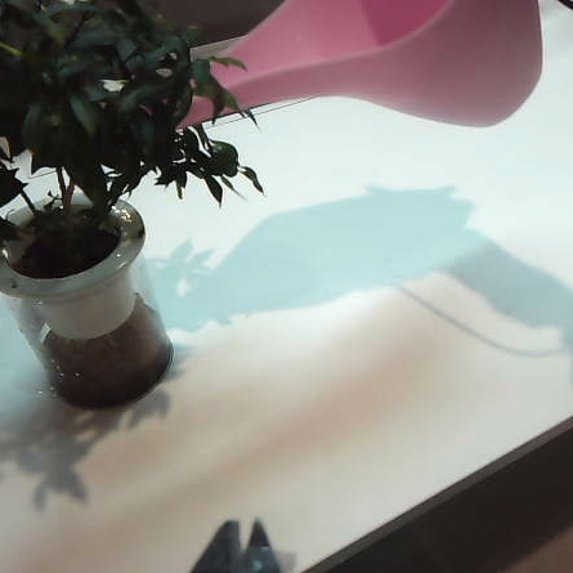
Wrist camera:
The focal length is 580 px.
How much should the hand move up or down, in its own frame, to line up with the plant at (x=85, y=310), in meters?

Down: 0.12 m.

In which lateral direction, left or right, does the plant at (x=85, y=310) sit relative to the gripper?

Left.

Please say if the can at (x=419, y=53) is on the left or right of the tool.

Right.

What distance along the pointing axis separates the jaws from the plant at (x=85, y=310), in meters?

0.29 m.

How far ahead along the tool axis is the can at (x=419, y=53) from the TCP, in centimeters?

35 cm.

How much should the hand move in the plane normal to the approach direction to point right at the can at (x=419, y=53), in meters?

Right: 0.08 m, up: 0.04 m.

